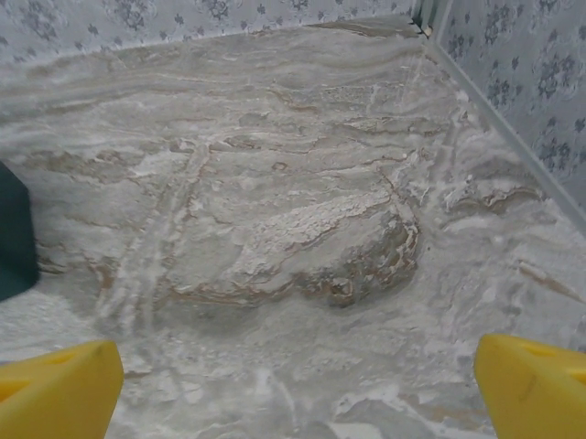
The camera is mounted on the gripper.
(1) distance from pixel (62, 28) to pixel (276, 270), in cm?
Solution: 46.0 cm
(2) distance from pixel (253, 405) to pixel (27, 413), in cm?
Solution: 18.6 cm
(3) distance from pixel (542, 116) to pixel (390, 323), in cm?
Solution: 31.9 cm
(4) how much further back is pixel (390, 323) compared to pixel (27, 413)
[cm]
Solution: 19.4 cm
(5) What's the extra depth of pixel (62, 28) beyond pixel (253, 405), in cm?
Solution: 24.6 cm
